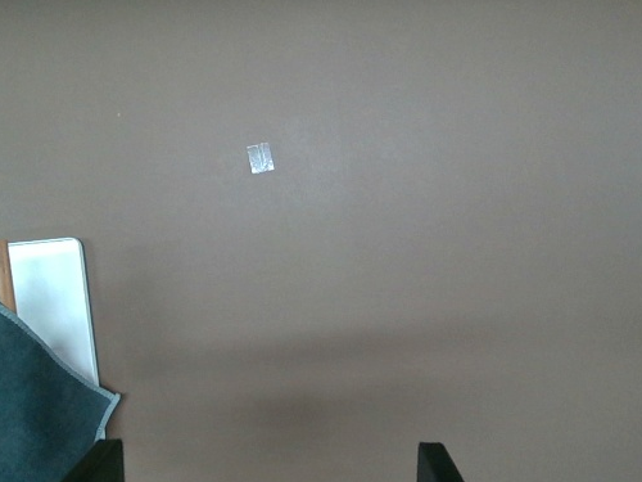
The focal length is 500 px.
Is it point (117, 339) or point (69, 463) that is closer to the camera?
point (69, 463)

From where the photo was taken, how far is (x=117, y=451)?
0.141m

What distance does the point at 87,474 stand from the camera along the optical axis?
12.2 centimetres

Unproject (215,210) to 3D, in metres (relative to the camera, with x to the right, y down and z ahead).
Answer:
(-0.116, -0.033, 0.544)

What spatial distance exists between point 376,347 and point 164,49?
399 millimetres

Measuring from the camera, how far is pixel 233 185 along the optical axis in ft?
1.786

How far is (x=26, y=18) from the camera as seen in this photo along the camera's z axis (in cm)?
54.0

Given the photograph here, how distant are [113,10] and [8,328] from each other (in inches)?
13.77

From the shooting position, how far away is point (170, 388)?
547 millimetres

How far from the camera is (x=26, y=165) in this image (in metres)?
0.542

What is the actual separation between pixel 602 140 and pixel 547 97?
0.076 metres

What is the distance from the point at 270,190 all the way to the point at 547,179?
301 millimetres

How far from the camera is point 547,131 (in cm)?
54.7

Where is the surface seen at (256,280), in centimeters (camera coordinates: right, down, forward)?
(-7.2, 4.4, 54.6)

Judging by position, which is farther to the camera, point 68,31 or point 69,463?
point 68,31

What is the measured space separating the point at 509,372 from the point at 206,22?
50.6 centimetres

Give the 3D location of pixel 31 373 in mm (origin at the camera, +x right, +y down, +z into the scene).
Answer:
(-272, 124, 451)

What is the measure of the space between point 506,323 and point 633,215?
0.180 meters

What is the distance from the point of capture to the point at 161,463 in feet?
1.800

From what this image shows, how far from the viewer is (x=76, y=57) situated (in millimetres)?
541
